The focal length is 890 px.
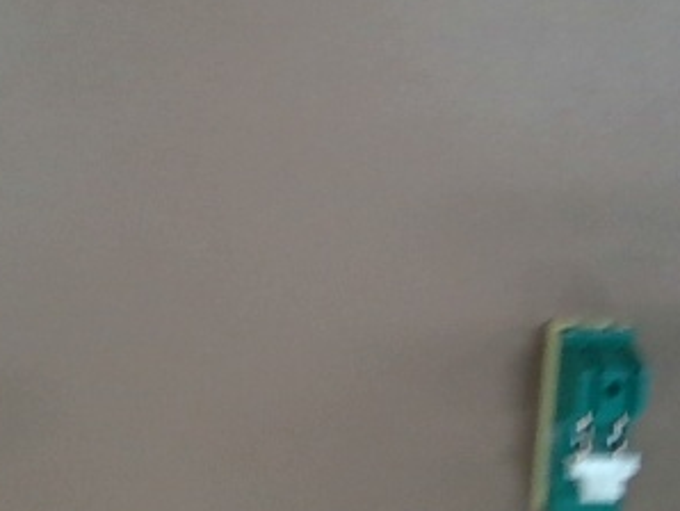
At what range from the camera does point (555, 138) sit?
1.737ft

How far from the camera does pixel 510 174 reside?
0.528 metres

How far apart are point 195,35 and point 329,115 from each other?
88 mm

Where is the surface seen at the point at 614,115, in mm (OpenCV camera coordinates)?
(163, -84, 533)

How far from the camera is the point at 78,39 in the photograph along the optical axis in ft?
1.573

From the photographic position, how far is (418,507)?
1.809 feet

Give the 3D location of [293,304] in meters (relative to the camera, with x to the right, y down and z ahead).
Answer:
(-0.028, 0.029, 0.520)

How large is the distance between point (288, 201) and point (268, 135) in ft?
0.130

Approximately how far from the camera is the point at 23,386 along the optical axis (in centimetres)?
50.3

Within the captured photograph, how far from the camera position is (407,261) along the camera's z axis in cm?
52.6

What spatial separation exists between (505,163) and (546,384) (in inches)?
5.33

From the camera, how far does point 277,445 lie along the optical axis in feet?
1.743

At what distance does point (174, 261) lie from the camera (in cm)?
50.5

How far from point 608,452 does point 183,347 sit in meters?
0.254

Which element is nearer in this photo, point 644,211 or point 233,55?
point 233,55

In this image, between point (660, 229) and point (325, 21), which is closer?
point (325, 21)

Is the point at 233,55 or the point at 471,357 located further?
the point at 471,357

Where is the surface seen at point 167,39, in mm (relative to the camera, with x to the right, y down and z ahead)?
(-96, -120, 487)

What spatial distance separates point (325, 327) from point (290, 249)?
0.051m

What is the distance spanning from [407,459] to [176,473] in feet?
0.460

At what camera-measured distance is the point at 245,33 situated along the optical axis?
1.616 ft
